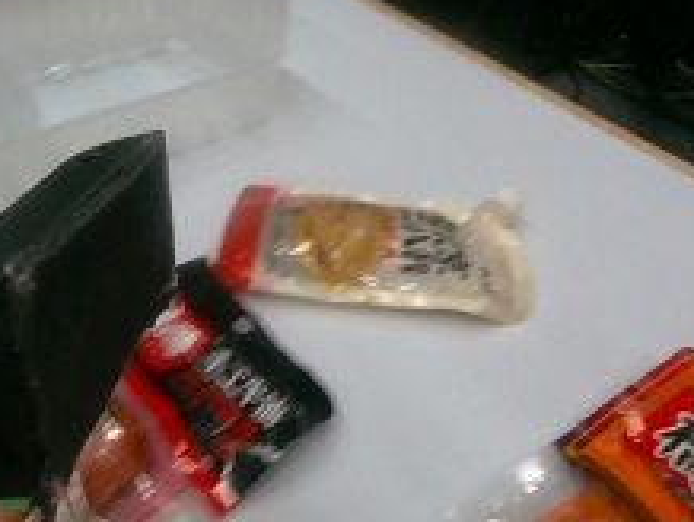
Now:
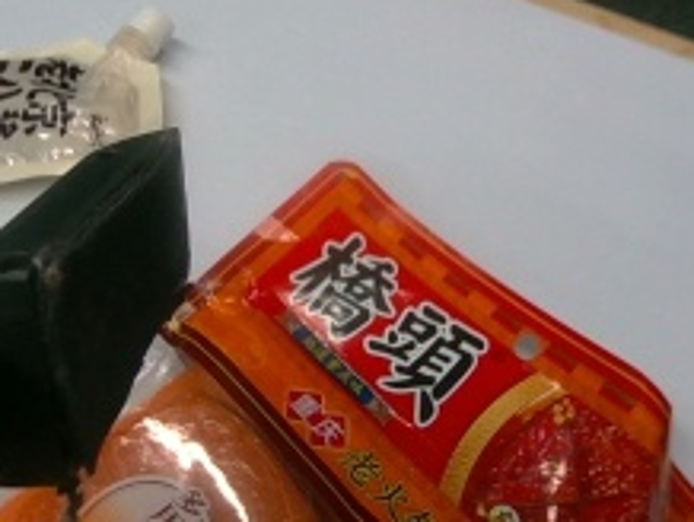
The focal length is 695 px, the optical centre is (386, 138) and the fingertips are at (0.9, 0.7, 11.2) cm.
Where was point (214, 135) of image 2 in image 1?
[563, 302]
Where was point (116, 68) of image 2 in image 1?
[485, 231]
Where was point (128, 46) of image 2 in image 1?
[495, 214]
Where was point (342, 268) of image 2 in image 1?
out of view
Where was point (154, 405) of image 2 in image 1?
[572, 511]
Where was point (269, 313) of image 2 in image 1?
[644, 460]
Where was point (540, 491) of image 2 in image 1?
out of view
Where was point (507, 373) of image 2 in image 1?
out of view
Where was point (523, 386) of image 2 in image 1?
out of view
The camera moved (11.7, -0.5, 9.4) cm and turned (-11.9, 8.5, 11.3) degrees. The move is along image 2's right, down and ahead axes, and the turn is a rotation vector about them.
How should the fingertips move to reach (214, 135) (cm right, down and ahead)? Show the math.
Same point in image 1: (563, 302)
Lens distortion: small
Without the rotation = (563, 302) rotated by (11.9, -8.5, -11.3) degrees = (467, 127)
Disparity in x = 467 - 214 = 253 px
Pixels from centre = 467 - 386 = 81 px
Depth = (focal length * move right - pixels from centre * move ahead) / disparity = (695 * 11.7 - 81 * 9.4) / 253 = (8131.5 - 761.4) / 253 = 7370.1 / 253 = 29.1 cm
Right of the camera = (x - centre x) * depth / focal length = (214 - 386) * 29.1 / 695 = -7.2 cm
Down from the camera = (y - centre y) * depth / focal length = (135 - 138) * 29.1 / 695 = -0.1 cm
Offset = (right, down, depth) - fingertips = (-7.2, -0.1, 29.1) - (0.9, 0.7, 11.2) = (-8.1, -0.8, 17.9) cm
If I closed now, would that point be between the fingertips? no
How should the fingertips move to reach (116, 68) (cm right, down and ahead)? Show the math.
Same point in image 1: (485, 231)
Lens distortion: small
Without the rotation = (485, 231) rotated by (11.9, -8.5, -11.3) degrees = (383, 76)
Disparity in x = 383 - 116 = 267 px
Pixels from centre = 383 - 386 = -3 px
Depth = (focal length * move right - pixels from centre * move ahead) / disparity = (695 * 11.7 - (-3) * 9.4) / 267 = (8131.5 - (-28.2)) / 267 = 8159.7 / 267 = 30.6 cm
Right of the camera = (x - centre x) * depth / focal length = (116 - 386) * 30.6 / 695 = -11.9 cm
Down from the camera = (y - centre y) * depth / focal length = (68 - 138) * 30.6 / 695 = -3.1 cm
Offset = (right, down, depth) - fingertips = (-11.9, -3.1, 30.6) - (0.9, 0.7, 11.2) = (-12.8, -3.8, 19.4) cm
If I closed now, would that point be between the fingertips? no
